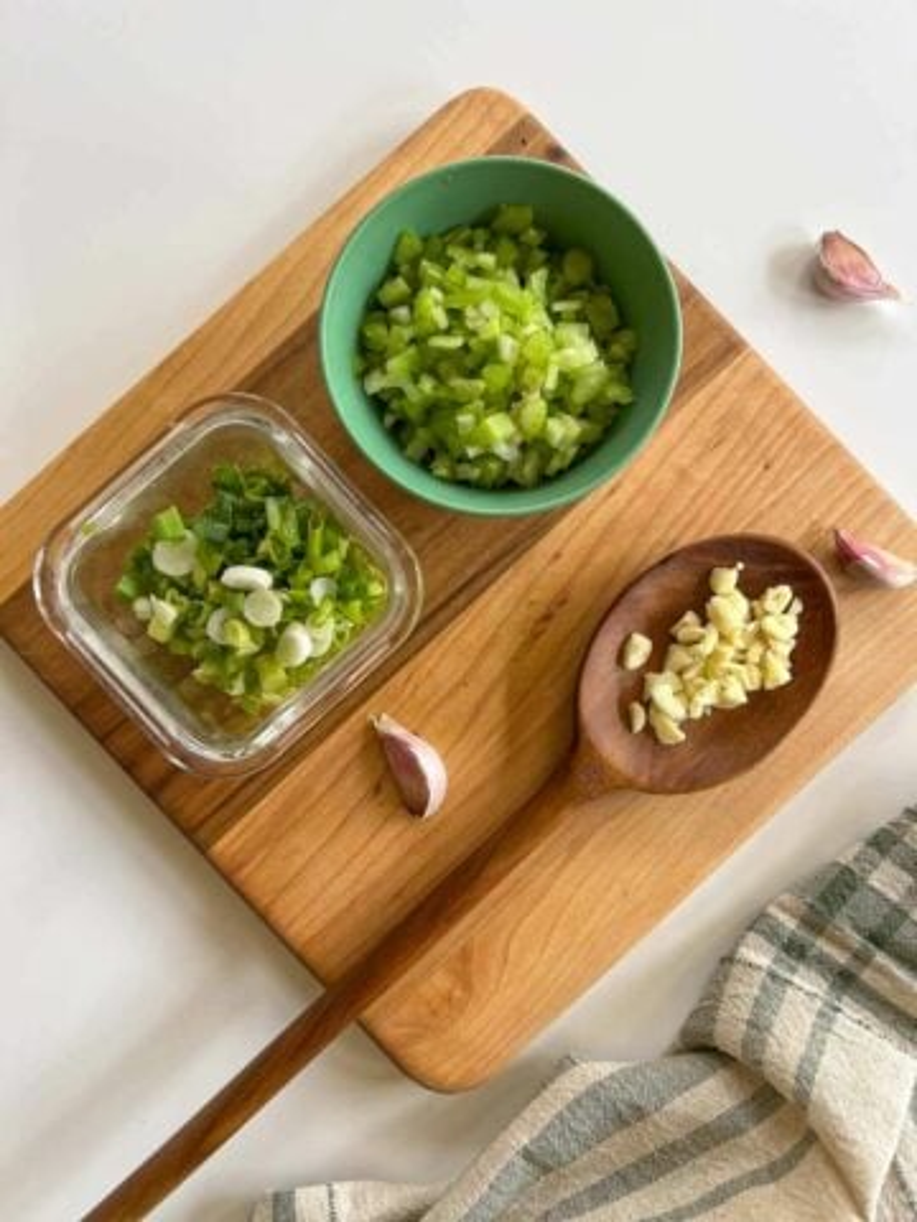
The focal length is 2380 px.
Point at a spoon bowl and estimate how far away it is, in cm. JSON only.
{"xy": [722, 726], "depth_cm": 73.2}
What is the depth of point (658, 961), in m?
0.772
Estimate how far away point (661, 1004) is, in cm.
77.5
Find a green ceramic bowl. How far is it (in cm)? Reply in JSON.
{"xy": [564, 225], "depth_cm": 71.3}
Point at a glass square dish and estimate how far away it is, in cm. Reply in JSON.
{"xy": [146, 660], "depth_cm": 72.4}
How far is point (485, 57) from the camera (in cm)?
77.1
